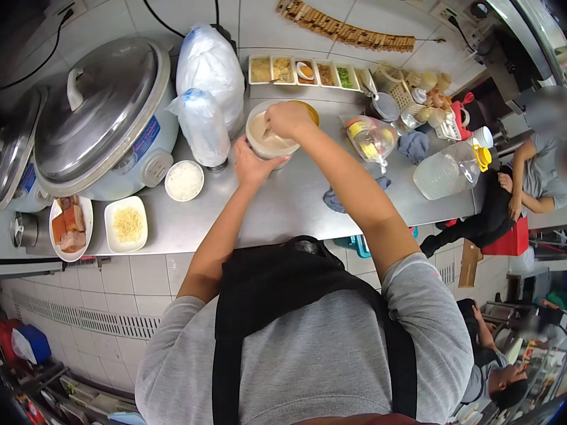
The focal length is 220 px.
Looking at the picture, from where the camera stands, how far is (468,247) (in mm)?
1645

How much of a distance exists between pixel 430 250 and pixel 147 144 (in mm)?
1457

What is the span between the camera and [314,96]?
689 mm

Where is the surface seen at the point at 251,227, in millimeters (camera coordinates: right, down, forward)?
(-87, 41, 589)

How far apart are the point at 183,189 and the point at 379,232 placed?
450 millimetres

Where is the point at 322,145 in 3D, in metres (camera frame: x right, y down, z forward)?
(0.064, -0.111, 0.344)

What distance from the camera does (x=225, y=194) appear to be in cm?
62.9

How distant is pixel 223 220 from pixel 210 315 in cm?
22.3

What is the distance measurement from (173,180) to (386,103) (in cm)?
70.3

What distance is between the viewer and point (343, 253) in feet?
4.195

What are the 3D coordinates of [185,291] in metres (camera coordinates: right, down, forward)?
(-0.171, 0.137, 0.335)

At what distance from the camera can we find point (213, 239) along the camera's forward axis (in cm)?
39.7

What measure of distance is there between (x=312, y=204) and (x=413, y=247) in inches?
14.51

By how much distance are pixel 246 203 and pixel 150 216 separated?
0.292 metres

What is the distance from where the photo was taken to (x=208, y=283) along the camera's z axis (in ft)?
1.136

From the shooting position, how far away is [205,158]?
0.462 m

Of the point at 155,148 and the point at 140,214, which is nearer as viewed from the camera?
the point at 155,148

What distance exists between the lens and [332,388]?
0.443ft

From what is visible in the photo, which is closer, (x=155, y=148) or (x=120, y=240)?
(x=155, y=148)

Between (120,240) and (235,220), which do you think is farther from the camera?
(120,240)

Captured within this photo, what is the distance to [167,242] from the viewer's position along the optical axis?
1.742ft
